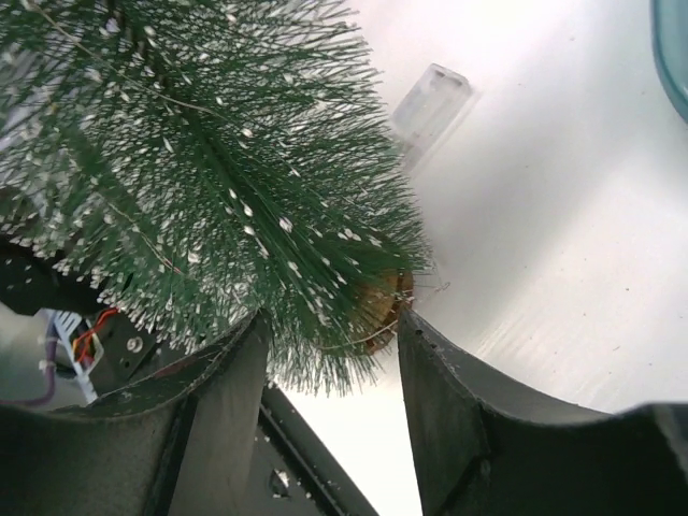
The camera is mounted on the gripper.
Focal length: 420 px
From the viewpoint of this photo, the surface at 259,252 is 17.4cm away.
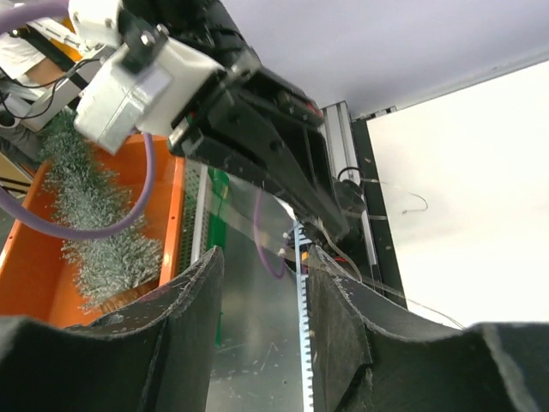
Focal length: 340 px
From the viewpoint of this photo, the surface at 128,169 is 66.7cm away.
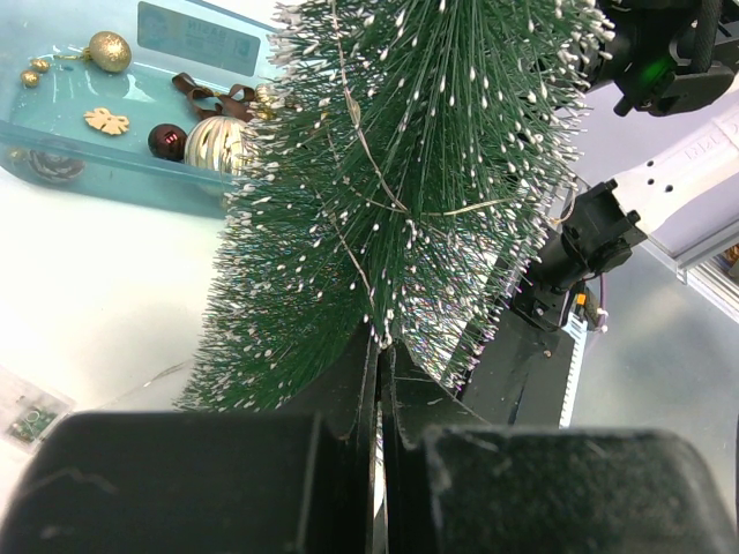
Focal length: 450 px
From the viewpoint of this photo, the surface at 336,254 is 14.0cm away.
